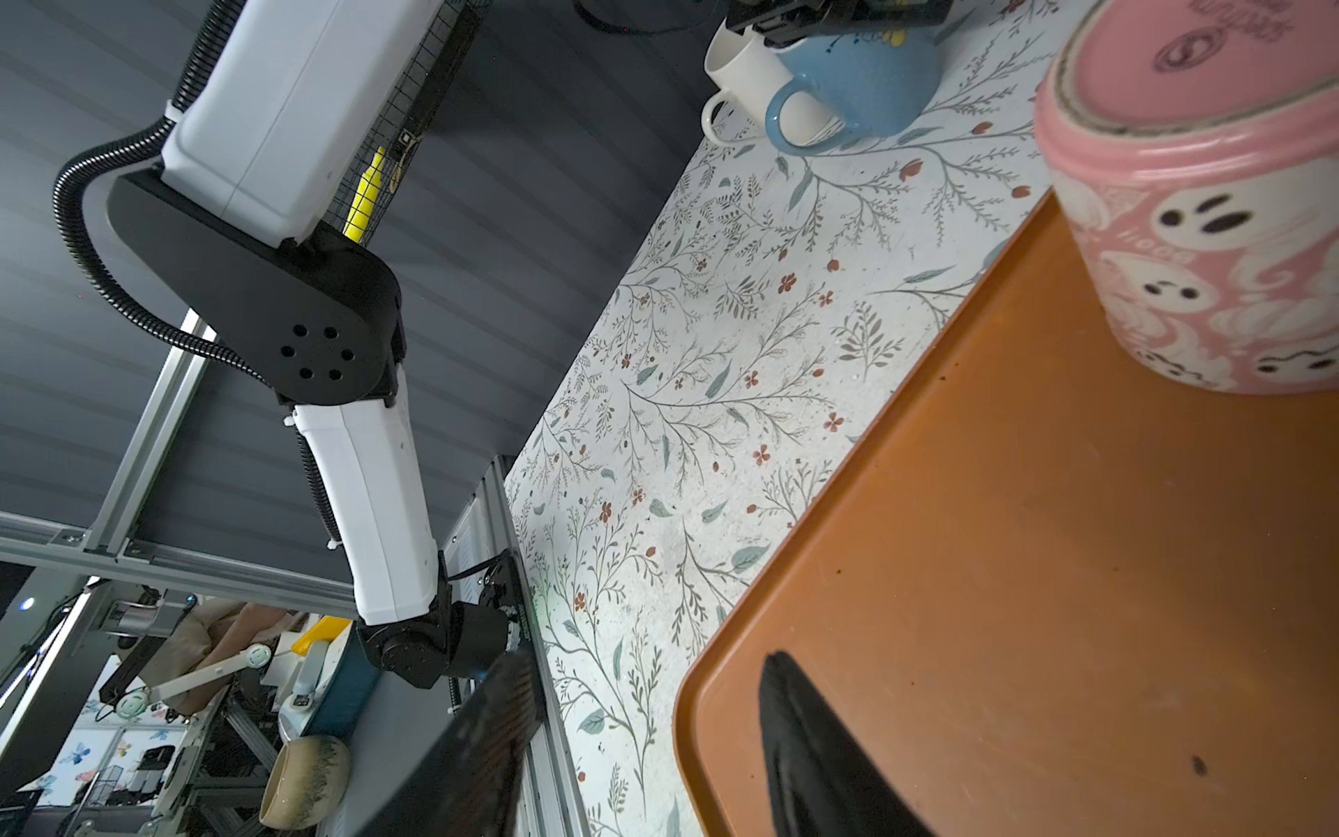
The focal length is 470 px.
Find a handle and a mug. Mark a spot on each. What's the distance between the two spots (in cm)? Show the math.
Handle: at (802, 85), depth ≈ 31.7 cm
Mug: at (872, 74), depth ≈ 30.6 cm
Gap in the image plane ≈ 4.2 cm
Depth gap = 31.7 - 30.6 = 1.1 cm
Total distance = sqrt(gap in the image plane^2 + depth gap^2) = sqrt(4.2^2 + 1.1^2) = 4.3 cm
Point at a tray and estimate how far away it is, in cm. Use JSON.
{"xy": [1048, 591], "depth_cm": 18.5}
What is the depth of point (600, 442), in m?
0.501
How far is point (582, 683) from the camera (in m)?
0.380
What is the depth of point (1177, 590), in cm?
16.1
